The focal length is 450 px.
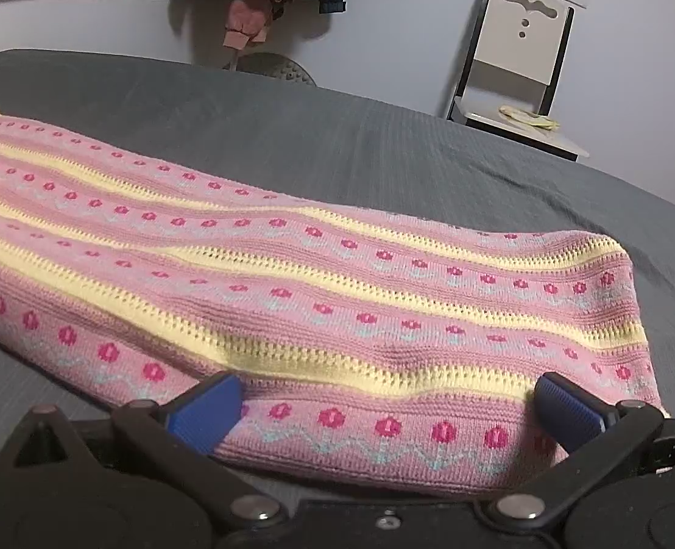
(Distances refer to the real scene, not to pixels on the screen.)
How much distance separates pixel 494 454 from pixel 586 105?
180.9cm

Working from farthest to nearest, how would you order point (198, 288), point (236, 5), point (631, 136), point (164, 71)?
point (631, 136)
point (236, 5)
point (164, 71)
point (198, 288)

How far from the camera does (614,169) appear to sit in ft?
5.264

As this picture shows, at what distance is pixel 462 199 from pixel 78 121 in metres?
0.360

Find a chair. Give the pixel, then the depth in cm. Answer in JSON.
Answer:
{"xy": [521, 74], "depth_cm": 144.3}

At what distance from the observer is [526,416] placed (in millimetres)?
129

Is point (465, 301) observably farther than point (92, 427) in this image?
Yes

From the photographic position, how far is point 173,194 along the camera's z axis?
0.224 metres

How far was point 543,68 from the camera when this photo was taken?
4.660ft

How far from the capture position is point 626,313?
0.566 ft

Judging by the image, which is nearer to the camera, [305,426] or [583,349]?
[305,426]

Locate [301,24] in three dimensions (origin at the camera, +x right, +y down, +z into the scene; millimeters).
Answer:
(-154, -928, 1515)

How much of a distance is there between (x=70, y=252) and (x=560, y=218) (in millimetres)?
407

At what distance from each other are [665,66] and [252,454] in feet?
6.668

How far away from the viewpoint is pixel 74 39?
0.832 m

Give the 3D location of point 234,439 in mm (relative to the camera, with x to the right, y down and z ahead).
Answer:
(-32, 49, 129)

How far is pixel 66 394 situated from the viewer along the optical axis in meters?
0.141

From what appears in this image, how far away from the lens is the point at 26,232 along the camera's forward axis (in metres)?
0.168
